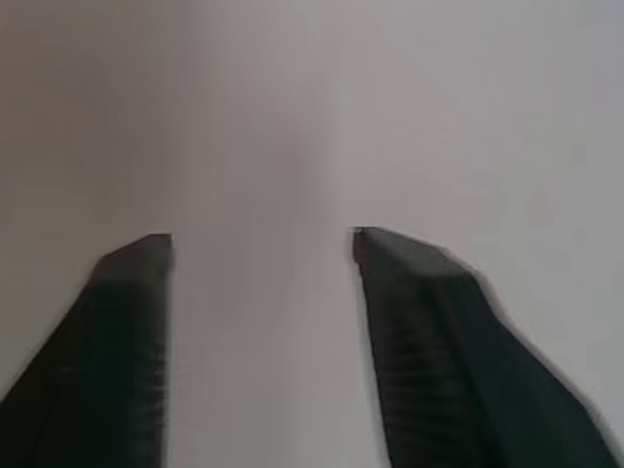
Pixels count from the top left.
**Question:** I want the depth gap: how far behind the spot at column 423, row 278 is the spot at column 191, row 49?
**Answer:** ~6.6 cm

**Question:** How far from the camera would you say the spot at column 49, row 366 is?
**Answer:** ~6.6 cm

**Question:** Which of these two is further from the camera: the spot at column 106, row 276, the spot at column 267, row 143?
**Answer:** the spot at column 267, row 143

**Question:** How far is the spot at column 218, row 114 from me, looking through this camera?
**Answer:** ~13.9 cm

**Question:** How far is the spot at column 128, row 276 from me, looking through this camera?
**Answer:** ~7.6 cm

